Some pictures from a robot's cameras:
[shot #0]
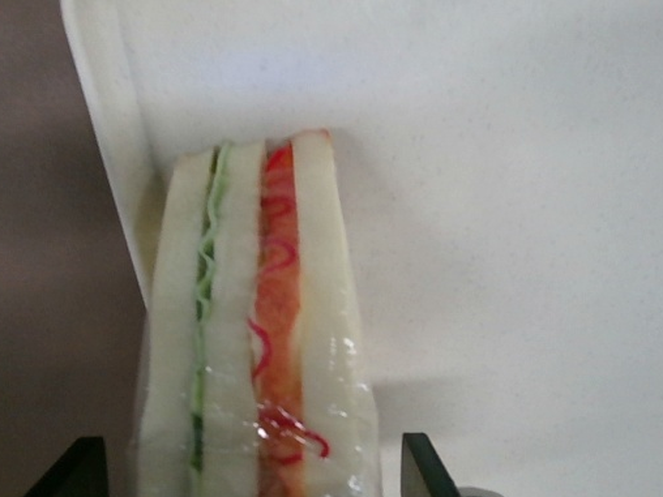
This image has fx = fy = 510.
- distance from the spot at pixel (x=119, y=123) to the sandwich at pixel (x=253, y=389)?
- 92 mm.
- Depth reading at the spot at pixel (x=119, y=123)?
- 149 mm.
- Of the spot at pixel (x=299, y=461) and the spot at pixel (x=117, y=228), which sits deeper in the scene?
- The spot at pixel (x=117, y=228).
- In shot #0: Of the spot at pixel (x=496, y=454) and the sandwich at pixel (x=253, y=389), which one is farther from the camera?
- The spot at pixel (x=496, y=454).
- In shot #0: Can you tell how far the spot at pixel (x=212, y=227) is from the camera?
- 129 mm.
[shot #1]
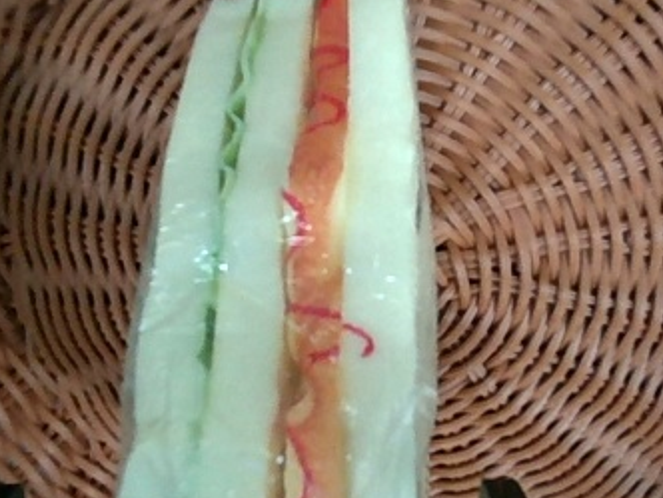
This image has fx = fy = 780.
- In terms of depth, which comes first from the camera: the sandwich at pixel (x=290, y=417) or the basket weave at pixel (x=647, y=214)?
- The sandwich.
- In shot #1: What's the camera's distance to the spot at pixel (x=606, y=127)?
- 186 mm.
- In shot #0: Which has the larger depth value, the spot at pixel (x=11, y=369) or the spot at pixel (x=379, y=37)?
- The spot at pixel (x=11, y=369).
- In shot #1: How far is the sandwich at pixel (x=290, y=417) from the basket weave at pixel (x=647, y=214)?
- 115 mm.
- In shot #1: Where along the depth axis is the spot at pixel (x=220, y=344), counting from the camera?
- 130 mm.
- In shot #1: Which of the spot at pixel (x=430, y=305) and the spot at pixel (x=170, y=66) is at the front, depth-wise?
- The spot at pixel (x=430, y=305).
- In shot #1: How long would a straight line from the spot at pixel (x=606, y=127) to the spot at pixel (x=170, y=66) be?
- 111 mm.
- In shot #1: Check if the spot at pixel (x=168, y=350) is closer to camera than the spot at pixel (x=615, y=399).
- Yep.
